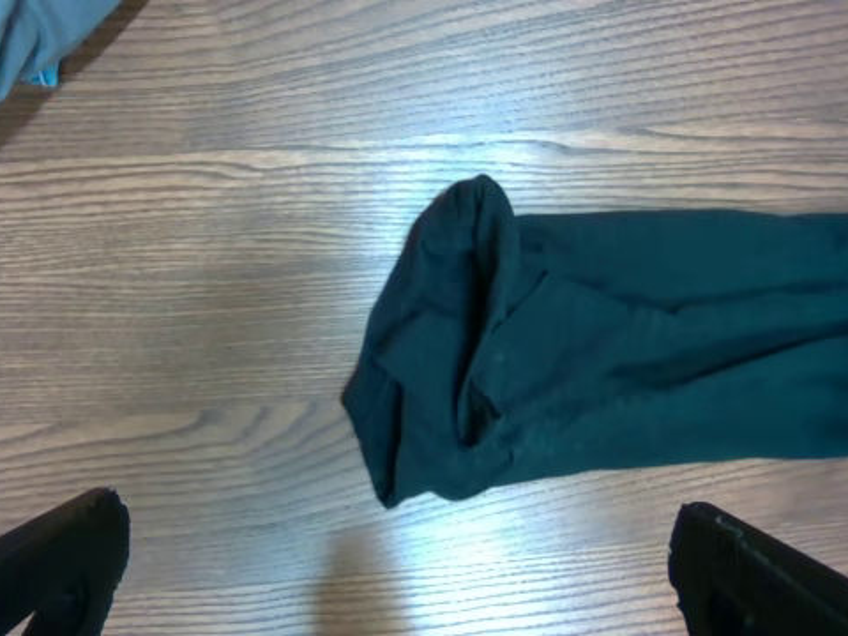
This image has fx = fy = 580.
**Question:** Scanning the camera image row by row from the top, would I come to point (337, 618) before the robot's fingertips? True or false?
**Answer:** false

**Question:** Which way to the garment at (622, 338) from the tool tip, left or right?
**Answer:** right

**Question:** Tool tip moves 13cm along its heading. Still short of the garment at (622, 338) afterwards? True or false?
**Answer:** true

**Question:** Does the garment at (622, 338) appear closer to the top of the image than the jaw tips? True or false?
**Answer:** true

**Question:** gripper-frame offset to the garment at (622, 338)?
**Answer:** 14.5cm right, 10.5cm down, 26.3cm forward

